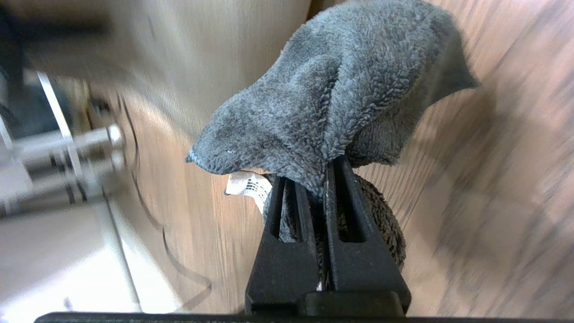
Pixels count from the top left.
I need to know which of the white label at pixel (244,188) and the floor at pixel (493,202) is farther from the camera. floor
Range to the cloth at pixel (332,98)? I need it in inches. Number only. 4.5
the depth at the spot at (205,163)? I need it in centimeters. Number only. 12.1
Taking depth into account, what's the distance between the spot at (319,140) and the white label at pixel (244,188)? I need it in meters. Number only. 0.043
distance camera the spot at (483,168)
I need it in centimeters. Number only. 21.1
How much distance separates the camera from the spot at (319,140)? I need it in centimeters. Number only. 11.3
